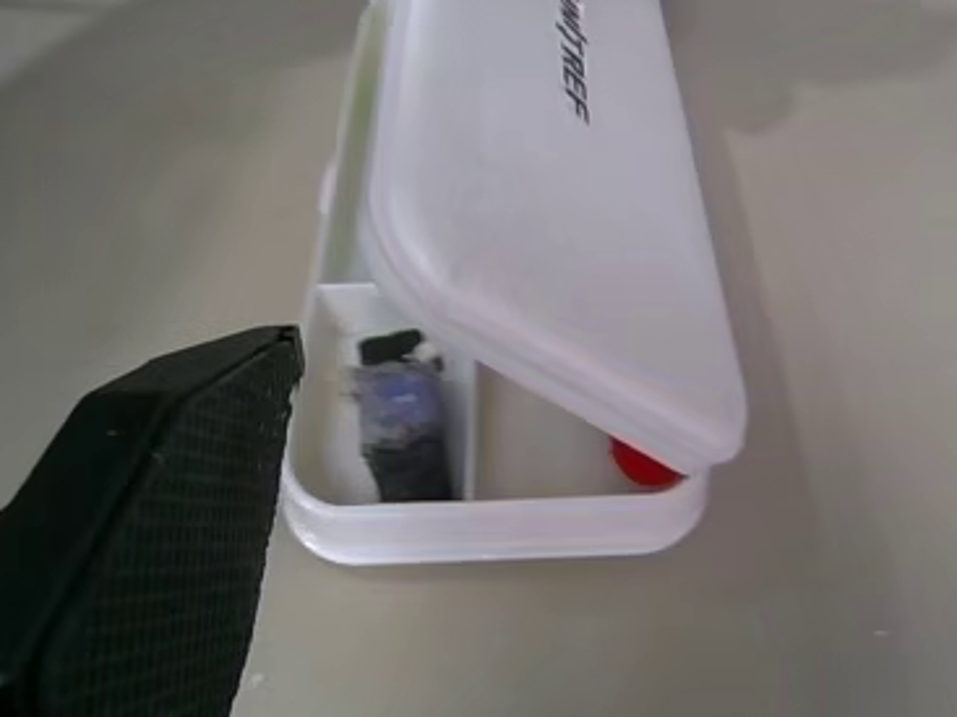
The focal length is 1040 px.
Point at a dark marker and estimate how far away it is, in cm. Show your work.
Location: (397, 423)
Edges: (392, 334), (414, 502)
Apparent size = sqrt((414 - 392)^2 + (502 - 334)^2) = 169 px
Physical size: about 3.6 cm
Distance = focal length * physical size / apparent size = 1040 * 3.6 / 169 = 22.2 cm
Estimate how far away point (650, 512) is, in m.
0.20
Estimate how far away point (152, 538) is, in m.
0.07
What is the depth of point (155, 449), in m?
0.07
